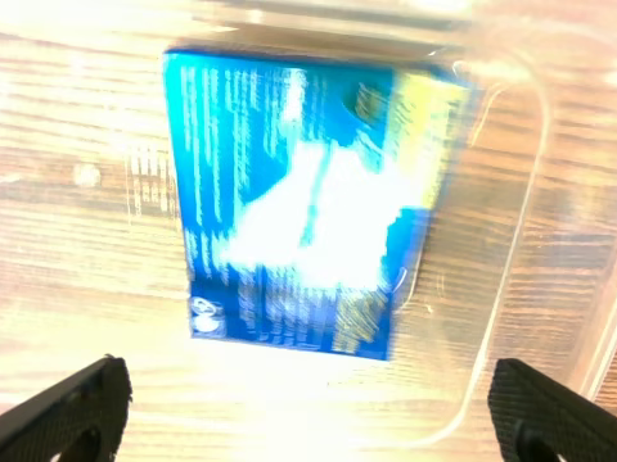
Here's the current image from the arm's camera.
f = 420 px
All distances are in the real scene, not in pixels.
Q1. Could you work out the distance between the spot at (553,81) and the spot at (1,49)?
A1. 21.7 cm.

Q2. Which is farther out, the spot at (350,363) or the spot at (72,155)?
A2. The spot at (350,363).

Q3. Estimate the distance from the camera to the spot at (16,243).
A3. 19.5 cm.

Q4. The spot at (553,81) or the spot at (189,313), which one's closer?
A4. The spot at (553,81).

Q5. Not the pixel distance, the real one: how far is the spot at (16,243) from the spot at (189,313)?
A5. 8.9 cm.

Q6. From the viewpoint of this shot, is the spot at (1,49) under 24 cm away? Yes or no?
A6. Yes.

